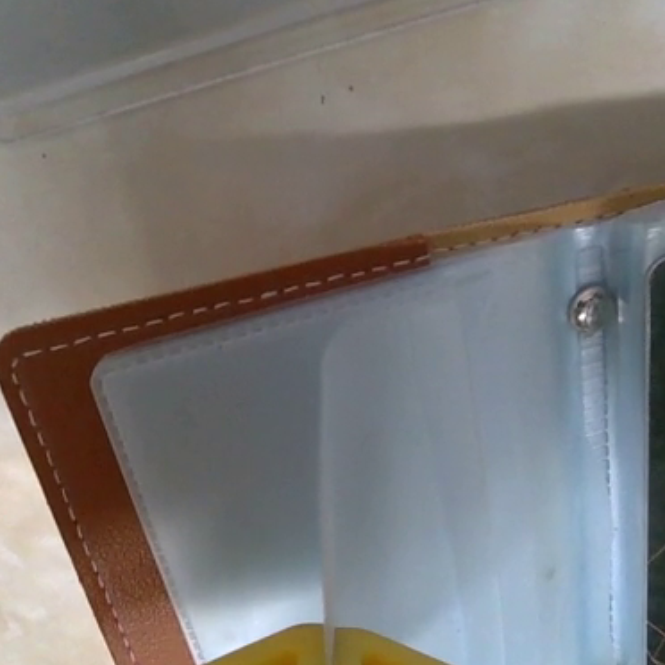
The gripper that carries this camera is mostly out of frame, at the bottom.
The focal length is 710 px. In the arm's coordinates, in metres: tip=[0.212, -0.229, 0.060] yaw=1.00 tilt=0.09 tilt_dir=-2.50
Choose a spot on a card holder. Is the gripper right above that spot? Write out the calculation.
Card holder: at (390, 440)
Spot straight below the gripper: (341, 565)
Error right in the picture ≈ 0.007 m
Error up in the picture ≈ 0.021 m
Picture right, in the arm's axes = (cos(yaw), sin(yaw)) = (cos(1.00), sin(1.00)) = (0.540, 0.841)
Picture up, in the arm's axes = (-sin(yaw), cos(yaw)) = (-0.841, 0.540)
Move = error right * picture right + error up * picture up = 0.007 * (0.540, 0.841) + 0.021 * (-0.841, 0.540) = (-0.014, 0.017) m
Goal = tip + move = (0.212, -0.229) + (-0.014, 0.017) = (0.198, -0.212) m
Length of the move = sqrt((-0.014)^2 + 0.017^2) = 0.022 m
Lined up (within 0.02 m)? 0.022 >= 0.02, so no
